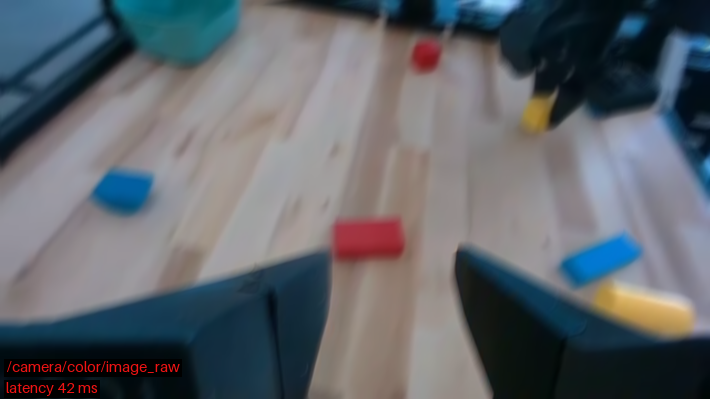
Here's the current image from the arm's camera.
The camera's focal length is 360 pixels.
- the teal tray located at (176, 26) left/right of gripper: Left
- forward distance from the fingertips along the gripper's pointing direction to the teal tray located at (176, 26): 37 centimetres
